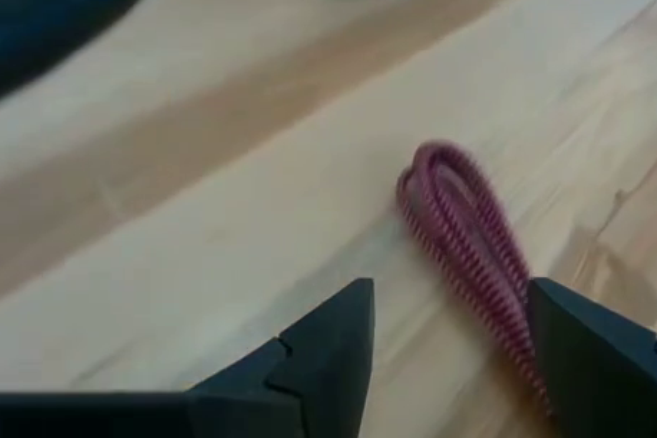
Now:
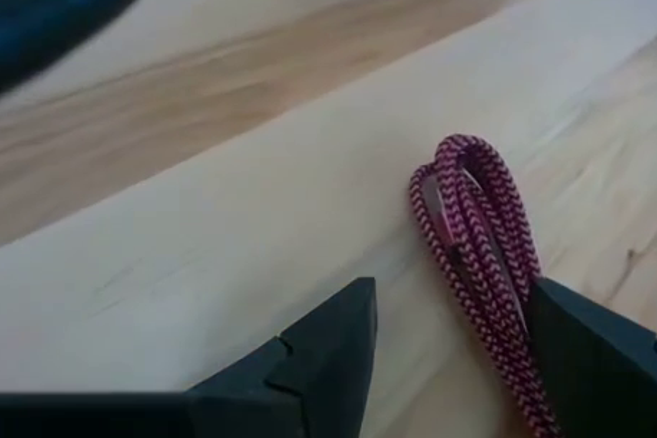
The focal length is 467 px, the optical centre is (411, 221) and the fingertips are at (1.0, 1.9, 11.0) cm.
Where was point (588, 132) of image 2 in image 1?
[576, 100]
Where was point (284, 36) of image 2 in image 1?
[306, 54]
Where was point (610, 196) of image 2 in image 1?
[598, 150]
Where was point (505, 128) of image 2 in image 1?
[499, 107]
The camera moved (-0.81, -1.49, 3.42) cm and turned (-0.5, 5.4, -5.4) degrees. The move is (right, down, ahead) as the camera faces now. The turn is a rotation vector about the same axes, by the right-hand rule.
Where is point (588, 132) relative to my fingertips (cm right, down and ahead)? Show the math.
In image 1: (576, 100)
Lens distortion: small
With the camera's turn undone = (576, 100) rotated by (0.5, -5.4, 5.4) degrees = (539, 113)
Parallax in x = 539 - 588 = -49 px
Pixels from centre = 539 - 411 = 128 px
Depth = (focal length × move right - pixels from centre × move ahead) / parallax = (467 × (-0.81) - 128 × 3.42) / (-49) = (-378.27 - 437.76) / (-49) = -816.03 / (-49) = 16.7 cm
Right of the camera = (x - centre x) × depth / focal length = (588 - 411) × 16.7 / 467 = 6.3 cm
Down from the camera = (y - centre y) × depth / focal length = (132 - 221) × 16.7 / 467 = -3.2 cm
From the fingertips = (right, down, depth) - fingertips = (6.3, -3.2, 16.7) - (1.0, 1.9, 11.0) = (5.3, -5.1, 5.7) cm
Would closing now pinch that exact spot? no
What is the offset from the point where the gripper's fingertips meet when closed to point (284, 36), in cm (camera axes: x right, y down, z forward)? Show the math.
In image 1: (306, 54)
Lens distortion: small
With the camera's turn undone = (306, 54) rotated by (0.5, -5.4, 5.4) degrees = (275, 34)
Parallax in x = 275 - 284 = -9 px, too small to triangulate
Depth ≈ 13.9 cm
Right of the camera = (x - centre x) × depth / focal length = (284 - 411) × 13.9 / 467 = -3.8 cm
Down from the camera = (y - centre y) × depth / focal length = (36 - 221) × 13.9 / 467 = -5.5 cm
From the fingertips = (right, down, depth) - fingertips = (-3.8, -5.5, 13.9) - (1.0, 1.9, 11.0) = (-4.8, -7.4, 2.9) cm
Would closing now pinch that exact spot? no
